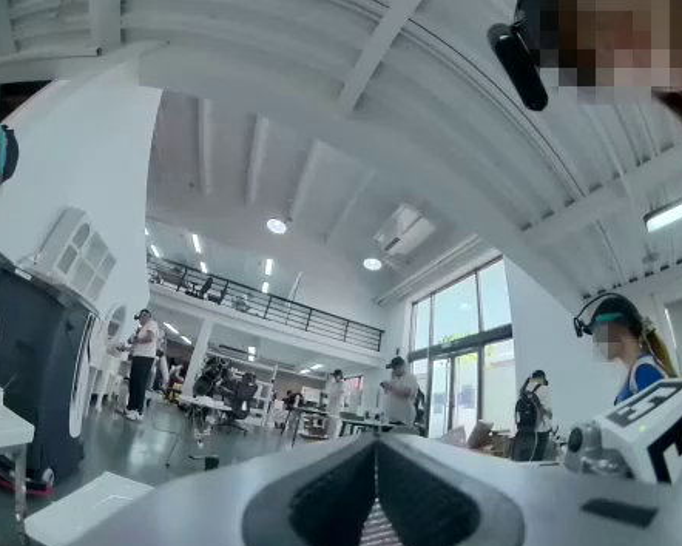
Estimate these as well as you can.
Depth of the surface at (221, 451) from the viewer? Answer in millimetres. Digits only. 2280
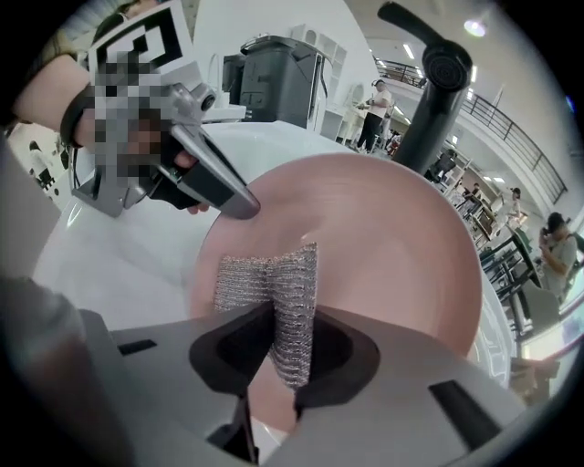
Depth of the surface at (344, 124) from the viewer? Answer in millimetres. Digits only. 2219
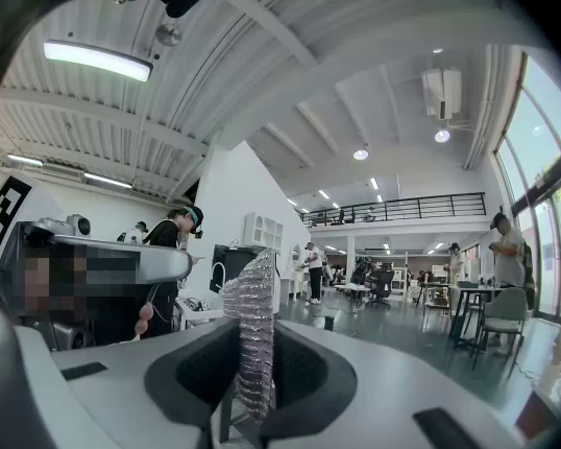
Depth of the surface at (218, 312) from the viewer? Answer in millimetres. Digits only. 912
